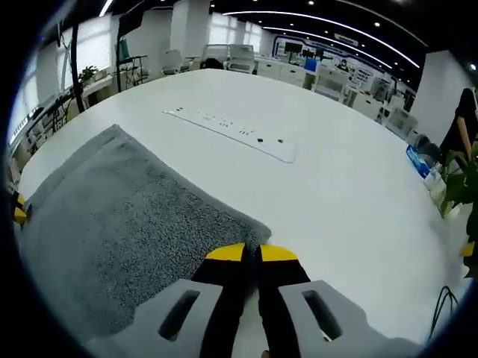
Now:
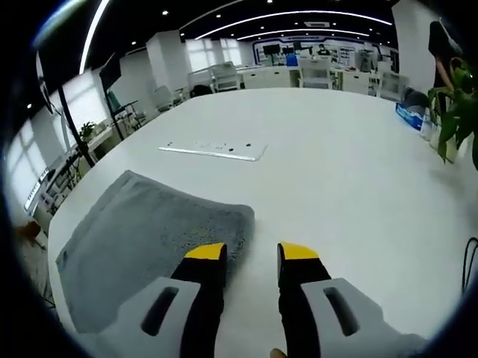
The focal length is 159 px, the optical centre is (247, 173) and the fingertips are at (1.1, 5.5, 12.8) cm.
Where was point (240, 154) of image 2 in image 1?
[267, 147]
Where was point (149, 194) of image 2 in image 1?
[136, 164]
